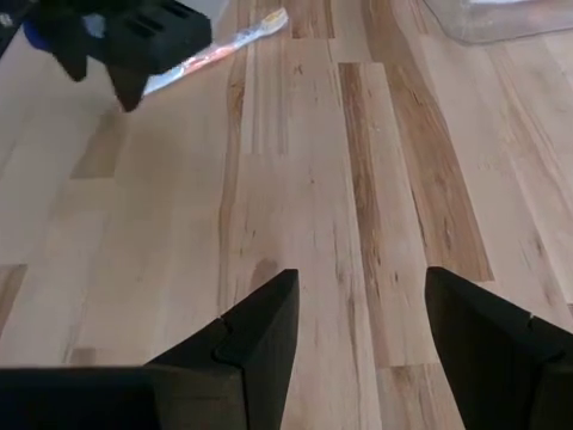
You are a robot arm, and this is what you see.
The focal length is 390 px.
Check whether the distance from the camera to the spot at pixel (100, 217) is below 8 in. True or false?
false
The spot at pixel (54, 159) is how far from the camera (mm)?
323
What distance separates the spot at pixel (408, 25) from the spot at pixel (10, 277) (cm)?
41.2
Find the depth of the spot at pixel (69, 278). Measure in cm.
26.7
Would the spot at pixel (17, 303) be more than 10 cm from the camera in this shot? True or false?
true
